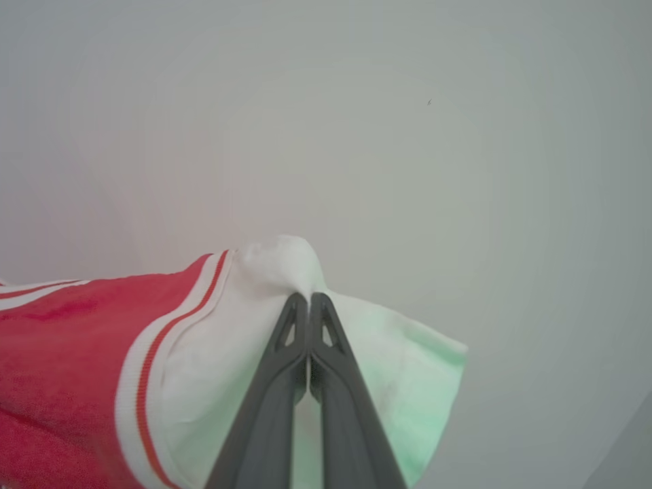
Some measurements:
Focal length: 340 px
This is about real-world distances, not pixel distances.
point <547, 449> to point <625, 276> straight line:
5 inches
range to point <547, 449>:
10 inches
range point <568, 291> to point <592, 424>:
4 inches
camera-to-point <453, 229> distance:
9 inches
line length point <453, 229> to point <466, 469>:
7 inches
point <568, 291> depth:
9 inches
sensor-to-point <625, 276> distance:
9 inches
